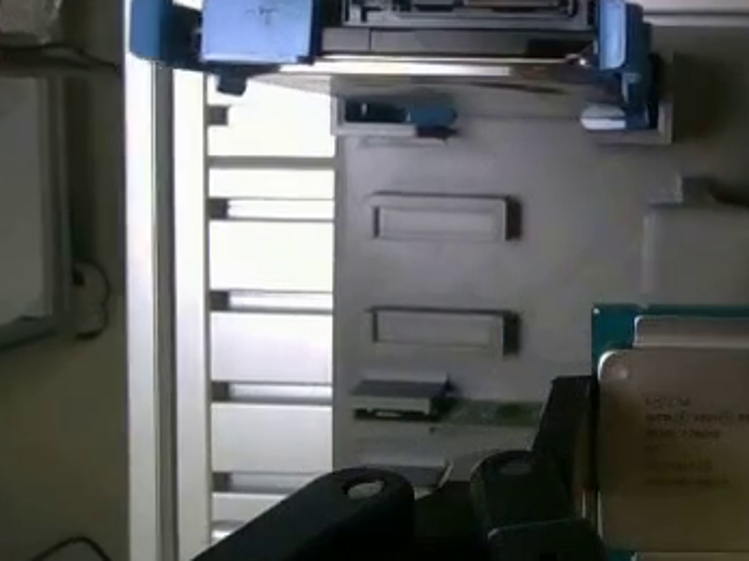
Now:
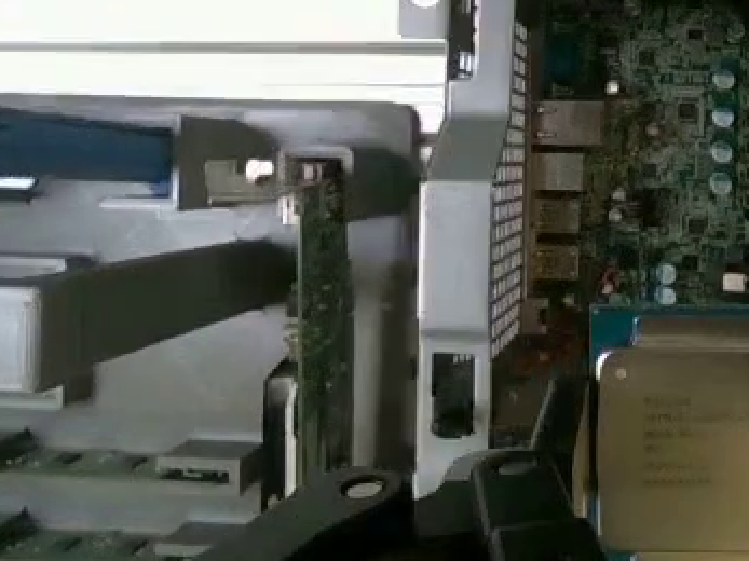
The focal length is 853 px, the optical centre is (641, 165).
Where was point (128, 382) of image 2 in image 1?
[562, 332]
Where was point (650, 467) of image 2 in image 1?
moved
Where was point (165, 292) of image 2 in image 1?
hidden
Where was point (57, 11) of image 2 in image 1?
out of view
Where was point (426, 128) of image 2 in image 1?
out of view
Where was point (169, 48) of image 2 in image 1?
out of view
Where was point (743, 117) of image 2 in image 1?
out of view
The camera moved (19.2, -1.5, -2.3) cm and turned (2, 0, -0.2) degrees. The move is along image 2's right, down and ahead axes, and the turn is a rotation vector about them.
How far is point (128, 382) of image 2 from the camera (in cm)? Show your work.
Match in image 1: (562, 332)
Lens distortion: small
Without the rotation = (562, 332) rotated by (-2, 0, 0.2) degrees = (561, 363)
Shift in x = 561 - 128 = 433 px
Pixels from centre = 561 - 641 = -80 px
Depth = (focal length × move right - pixels from centre × move ahead) / shift = (853 × 19.2 - (-80) × (-2.3)) / 433 = (16377.6 - 184) / 433 = 16193.6 / 433 = 37.4 cm
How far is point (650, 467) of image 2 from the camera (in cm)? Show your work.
Match in image 1: it moved, so can't triangulate
Estimated depth ≈ 13.3 cm
